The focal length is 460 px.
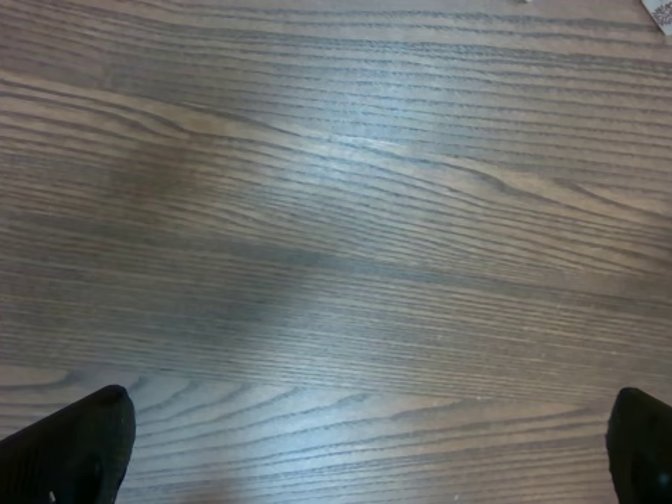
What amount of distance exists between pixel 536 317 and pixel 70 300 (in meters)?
0.298

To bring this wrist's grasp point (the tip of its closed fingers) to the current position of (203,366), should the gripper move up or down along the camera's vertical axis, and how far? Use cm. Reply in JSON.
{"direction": "down", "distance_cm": 3.7}

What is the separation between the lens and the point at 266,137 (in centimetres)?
26.3

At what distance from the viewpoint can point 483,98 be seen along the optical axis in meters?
0.275

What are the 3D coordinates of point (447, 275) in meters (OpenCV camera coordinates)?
(0.074, 0.015, 0.297)

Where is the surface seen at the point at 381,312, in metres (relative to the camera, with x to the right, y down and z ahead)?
(0.030, 0.040, 0.296)

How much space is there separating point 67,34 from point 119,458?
9.22 inches

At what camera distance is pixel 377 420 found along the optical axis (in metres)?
0.313

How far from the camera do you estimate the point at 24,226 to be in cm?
25.6

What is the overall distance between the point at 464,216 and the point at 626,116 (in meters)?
0.131

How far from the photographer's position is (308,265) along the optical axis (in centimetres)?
28.3

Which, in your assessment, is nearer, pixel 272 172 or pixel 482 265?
pixel 272 172

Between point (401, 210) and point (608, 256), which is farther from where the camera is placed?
point (608, 256)

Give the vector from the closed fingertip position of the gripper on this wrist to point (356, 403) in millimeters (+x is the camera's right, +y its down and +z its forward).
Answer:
(9, 69, 213)

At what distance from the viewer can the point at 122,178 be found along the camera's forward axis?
0.844ft

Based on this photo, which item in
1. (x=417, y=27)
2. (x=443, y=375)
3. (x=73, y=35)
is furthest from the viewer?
(x=443, y=375)

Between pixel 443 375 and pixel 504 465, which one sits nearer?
pixel 443 375

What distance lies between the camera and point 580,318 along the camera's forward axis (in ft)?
1.046

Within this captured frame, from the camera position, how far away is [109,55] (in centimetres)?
24.4

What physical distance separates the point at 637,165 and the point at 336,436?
0.915 ft

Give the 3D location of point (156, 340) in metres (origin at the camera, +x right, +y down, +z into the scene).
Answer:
(-0.107, 0.053, 0.279)

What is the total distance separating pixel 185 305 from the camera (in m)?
0.277

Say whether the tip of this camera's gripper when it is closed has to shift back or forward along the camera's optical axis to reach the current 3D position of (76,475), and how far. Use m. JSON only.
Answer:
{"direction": "back", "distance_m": 0.021}

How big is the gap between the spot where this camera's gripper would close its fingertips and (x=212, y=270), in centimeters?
19.7

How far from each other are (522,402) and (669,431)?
285 millimetres

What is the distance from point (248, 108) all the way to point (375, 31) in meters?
0.085

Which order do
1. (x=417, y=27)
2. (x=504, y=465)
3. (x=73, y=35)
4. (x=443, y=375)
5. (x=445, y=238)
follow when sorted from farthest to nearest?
(x=504, y=465)
(x=443, y=375)
(x=445, y=238)
(x=417, y=27)
(x=73, y=35)
